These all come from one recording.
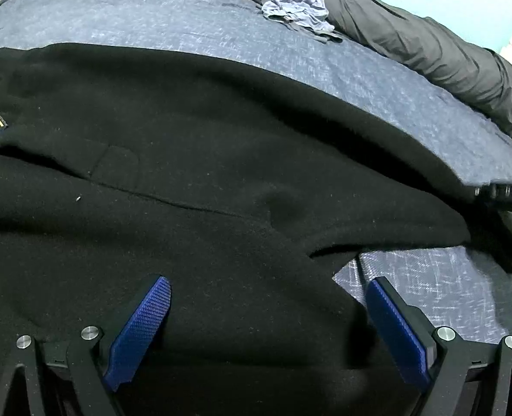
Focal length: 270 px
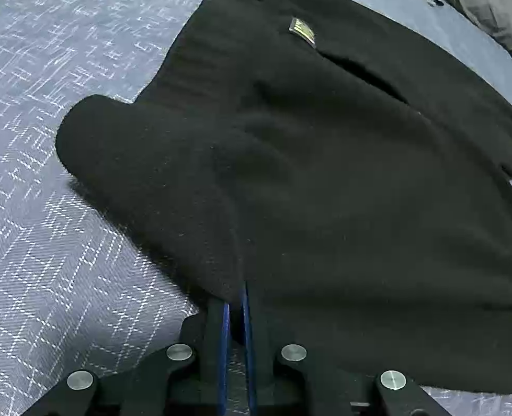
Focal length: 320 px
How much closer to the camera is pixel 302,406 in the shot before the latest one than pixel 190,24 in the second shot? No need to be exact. 92 millimeters
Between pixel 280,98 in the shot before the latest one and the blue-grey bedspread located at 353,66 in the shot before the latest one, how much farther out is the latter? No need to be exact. 276 millimeters
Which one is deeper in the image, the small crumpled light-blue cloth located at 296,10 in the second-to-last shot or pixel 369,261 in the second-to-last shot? the small crumpled light-blue cloth located at 296,10 in the second-to-last shot
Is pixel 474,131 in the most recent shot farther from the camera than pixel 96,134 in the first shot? yep
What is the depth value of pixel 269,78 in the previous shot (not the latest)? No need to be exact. 187 millimeters
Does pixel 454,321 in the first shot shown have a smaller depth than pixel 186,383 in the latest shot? nope
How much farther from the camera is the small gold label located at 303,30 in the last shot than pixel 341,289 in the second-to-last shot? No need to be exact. 105 millimeters
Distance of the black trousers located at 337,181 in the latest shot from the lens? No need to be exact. 182 millimeters
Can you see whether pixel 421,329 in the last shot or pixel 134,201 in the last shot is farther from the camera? pixel 421,329 in the last shot
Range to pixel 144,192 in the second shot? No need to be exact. 111 millimeters
